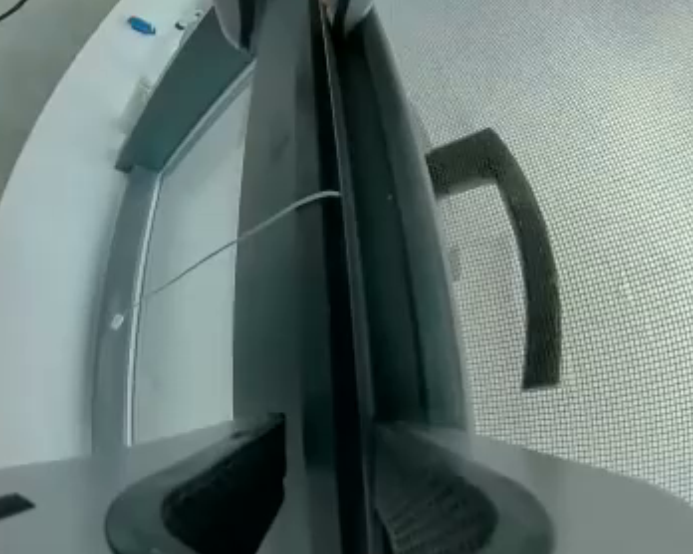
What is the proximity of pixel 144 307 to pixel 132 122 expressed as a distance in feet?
1.704

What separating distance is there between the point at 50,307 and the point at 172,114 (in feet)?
1.644

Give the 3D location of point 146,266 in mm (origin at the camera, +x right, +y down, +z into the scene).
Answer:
(-463, -24, 614)

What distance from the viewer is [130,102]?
646 millimetres

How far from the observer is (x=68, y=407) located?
18.06 inches

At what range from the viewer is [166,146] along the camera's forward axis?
608 millimetres

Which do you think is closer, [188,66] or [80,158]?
[188,66]

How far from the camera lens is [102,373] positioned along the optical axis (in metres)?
0.518

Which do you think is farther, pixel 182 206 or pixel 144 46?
pixel 144 46

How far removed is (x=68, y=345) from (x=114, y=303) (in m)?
0.139

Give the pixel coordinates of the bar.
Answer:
[305,260]

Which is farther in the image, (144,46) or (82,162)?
(144,46)

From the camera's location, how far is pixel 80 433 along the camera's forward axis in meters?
0.458

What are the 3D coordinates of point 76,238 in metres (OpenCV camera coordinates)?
(-0.627, -0.088, 0.547)

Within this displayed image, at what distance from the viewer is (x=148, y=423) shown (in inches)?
19.49

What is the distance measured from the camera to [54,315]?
19.20 inches

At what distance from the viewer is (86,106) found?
592mm

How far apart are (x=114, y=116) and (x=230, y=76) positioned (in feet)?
1.521
